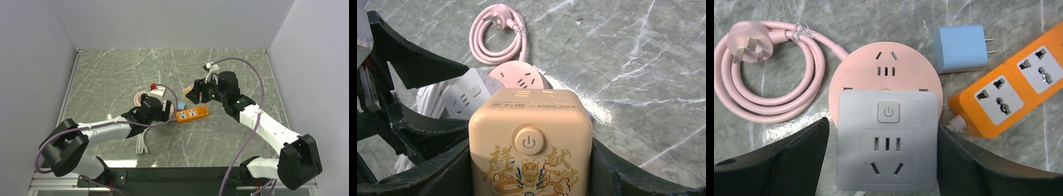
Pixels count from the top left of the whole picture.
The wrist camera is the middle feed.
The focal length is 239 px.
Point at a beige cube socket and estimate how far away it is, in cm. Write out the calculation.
Position in the image: (531, 154)
Edge pixels: (471, 151), (590, 155)
Span in pixels = sqrt((590 - 471)**2 + (155 - 151)**2) = 119 px
Real span ~ 5.4 cm
Depth = focal length * real span / span in pixels = 239 * 5.4 / 119 = 10.8 cm
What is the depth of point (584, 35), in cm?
34.2
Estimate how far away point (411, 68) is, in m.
0.266
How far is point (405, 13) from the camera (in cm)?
50.0
